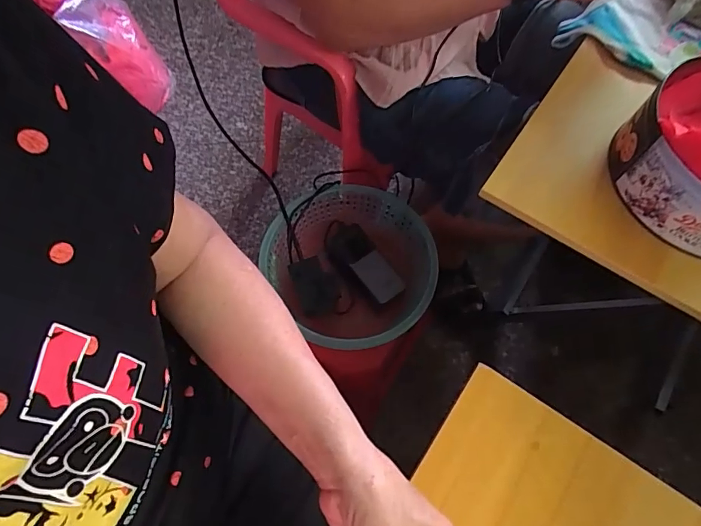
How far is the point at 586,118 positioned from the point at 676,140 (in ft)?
0.49

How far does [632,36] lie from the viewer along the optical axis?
561mm

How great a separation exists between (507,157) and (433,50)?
0.20 metres

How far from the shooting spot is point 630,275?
0.42m

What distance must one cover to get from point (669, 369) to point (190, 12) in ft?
5.04

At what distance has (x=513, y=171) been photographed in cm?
48.1

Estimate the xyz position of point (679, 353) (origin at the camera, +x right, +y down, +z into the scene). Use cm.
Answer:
(59.8, 16.4, 82.3)

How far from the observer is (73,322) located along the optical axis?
0.685 ft

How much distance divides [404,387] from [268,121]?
583 millimetres

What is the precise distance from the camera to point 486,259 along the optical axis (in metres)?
1.04

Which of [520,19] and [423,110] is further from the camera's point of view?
[520,19]

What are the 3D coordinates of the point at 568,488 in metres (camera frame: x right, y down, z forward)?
(0.185, 0.192, 0.385)

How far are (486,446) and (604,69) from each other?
45.9 centimetres

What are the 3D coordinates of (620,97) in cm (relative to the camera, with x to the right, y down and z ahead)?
(31.7, -19.5, 53.3)

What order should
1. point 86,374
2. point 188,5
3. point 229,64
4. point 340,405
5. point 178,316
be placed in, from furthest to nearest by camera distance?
1. point 188,5
2. point 229,64
3. point 178,316
4. point 340,405
5. point 86,374

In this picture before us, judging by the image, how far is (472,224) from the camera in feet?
2.15

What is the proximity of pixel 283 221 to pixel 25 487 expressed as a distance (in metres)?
0.48

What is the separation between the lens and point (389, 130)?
64.9cm

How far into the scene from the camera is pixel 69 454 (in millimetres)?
214

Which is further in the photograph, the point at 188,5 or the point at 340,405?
the point at 188,5

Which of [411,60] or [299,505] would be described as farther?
[411,60]

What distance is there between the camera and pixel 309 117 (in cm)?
79.6

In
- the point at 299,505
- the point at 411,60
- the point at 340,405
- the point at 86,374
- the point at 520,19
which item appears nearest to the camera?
the point at 86,374
